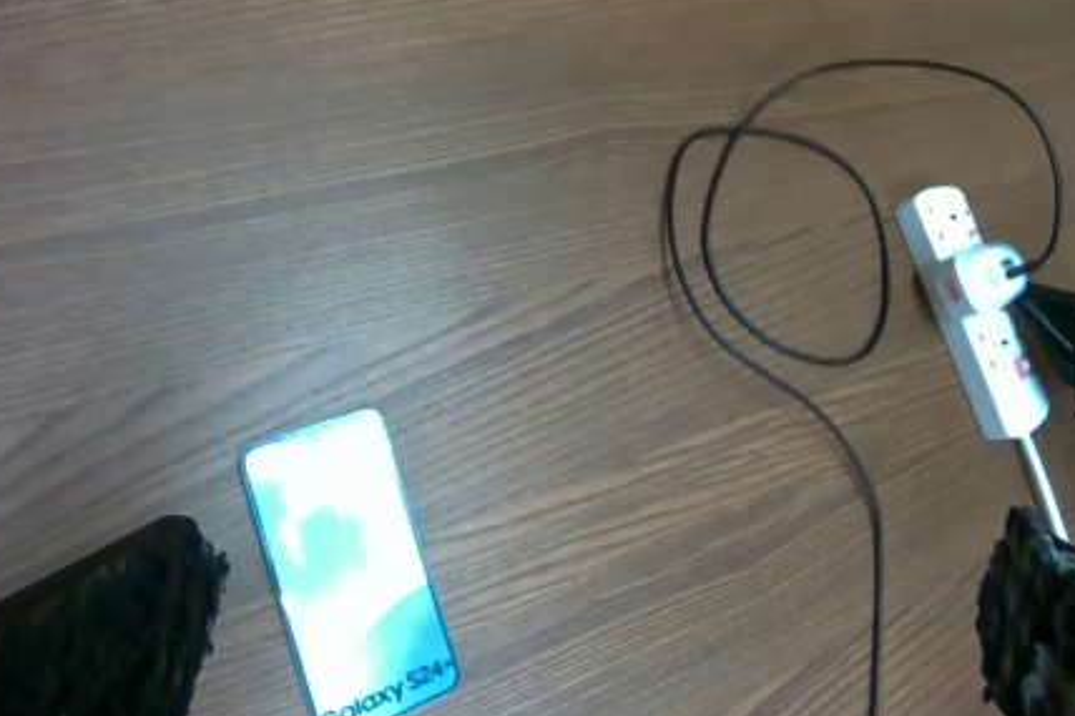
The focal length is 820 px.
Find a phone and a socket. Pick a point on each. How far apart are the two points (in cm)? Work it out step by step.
Phone: at (342, 548), depth: about 43.7 cm
Socket: at (1000, 385), depth: about 64.7 cm
Offset in the image plane: about 45.8 cm
Depth offset = 64.7 - 43.7 = 21.0 cm
Straight-line distance = sqrt(offset in the image plane^2 + depth offset^2) = sqrt(45.8^2 + 21.0^2) = 50.4 cm
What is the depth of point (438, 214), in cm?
51.6
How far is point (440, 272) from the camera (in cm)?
50.7
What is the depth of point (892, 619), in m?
0.582
